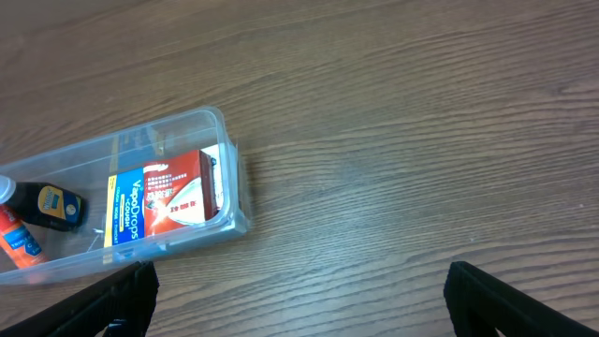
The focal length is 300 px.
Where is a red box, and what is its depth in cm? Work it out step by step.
Position in the image: (180, 202)
Opposite edges: (144, 199), (213, 183)
Span in pixels = sqrt((213 - 144)**2 + (199 - 183)**2) = 71 px
Physical span ~ 7.6 cm
Distance from the camera = focal length * physical span / span in pixels = 300 * 7.6 / 71 = 32.1 cm
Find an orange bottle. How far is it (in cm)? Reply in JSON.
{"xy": [20, 244], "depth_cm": 35.8}
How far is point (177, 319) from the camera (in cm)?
34.5
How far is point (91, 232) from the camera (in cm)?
40.8
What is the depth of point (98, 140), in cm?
34.0
